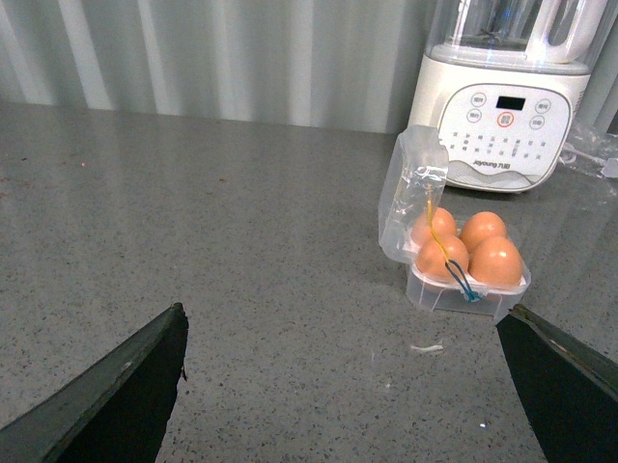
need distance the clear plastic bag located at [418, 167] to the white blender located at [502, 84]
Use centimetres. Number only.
26.6
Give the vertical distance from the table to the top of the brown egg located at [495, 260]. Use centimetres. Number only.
5.9
